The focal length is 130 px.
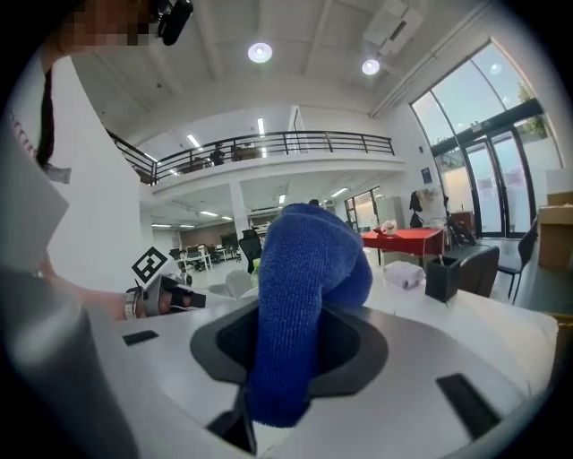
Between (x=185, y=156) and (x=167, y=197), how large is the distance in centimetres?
144.6

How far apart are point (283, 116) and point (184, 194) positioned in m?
4.765

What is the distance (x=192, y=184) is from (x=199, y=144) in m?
4.074

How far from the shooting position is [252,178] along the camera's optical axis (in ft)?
9.904

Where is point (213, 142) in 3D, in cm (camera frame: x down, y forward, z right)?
(-240.0, 306.2, -209.7)

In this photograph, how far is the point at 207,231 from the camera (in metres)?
6.790

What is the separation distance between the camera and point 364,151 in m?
3.616

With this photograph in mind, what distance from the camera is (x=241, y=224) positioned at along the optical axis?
9.747 ft

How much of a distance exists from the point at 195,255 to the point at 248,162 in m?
5.258

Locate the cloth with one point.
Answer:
(300, 306)

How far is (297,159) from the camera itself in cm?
305.8

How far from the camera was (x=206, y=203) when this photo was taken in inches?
178.76

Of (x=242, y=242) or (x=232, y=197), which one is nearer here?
(x=242, y=242)

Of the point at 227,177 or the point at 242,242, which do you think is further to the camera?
the point at 227,177

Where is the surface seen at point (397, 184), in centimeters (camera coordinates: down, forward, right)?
(-166.0, 399.2, 391.5)

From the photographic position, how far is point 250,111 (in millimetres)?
4074

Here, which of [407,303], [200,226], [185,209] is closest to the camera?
[407,303]

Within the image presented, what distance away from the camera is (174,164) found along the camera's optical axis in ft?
10.424
